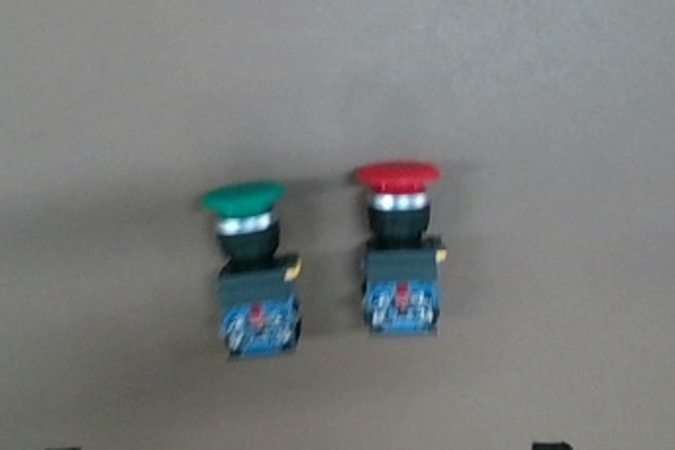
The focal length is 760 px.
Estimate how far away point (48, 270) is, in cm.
37.5
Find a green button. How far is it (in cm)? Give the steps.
Location: (246, 199)
Edge pixels: (203, 204), (281, 196)
Size in the image = √((281 − 203)² + (204 − 196)²) = 78 px
Actual size ≈ 3.6 cm
Distance from the camera = focal length × actual size / size in the image = 760 × 3.6 / 78 = 35.1 cm
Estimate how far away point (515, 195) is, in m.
0.37
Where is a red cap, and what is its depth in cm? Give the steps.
Location: (385, 177)
Edge pixels: (356, 177), (438, 177)
Size in the image = 438 − 356 = 82 px
Actual size ≈ 3.8 cm
Distance from the camera = focal length × actual size / size in the image = 760 × 3.8 / 82 = 35.2 cm
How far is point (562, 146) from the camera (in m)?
0.37
